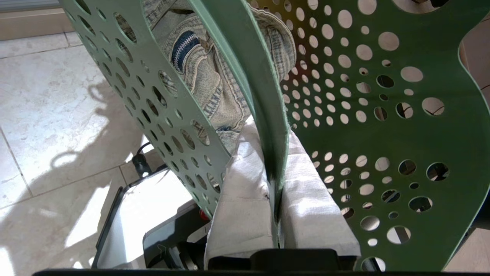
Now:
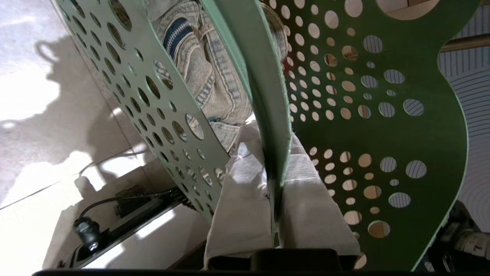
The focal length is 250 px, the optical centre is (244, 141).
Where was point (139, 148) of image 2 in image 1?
hidden
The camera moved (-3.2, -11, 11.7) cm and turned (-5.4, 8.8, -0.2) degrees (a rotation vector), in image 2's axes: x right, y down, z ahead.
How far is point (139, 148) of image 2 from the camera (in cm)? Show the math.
Match in image 1: hidden, so can't triangulate
Depth by eye ≈ 62.7 cm
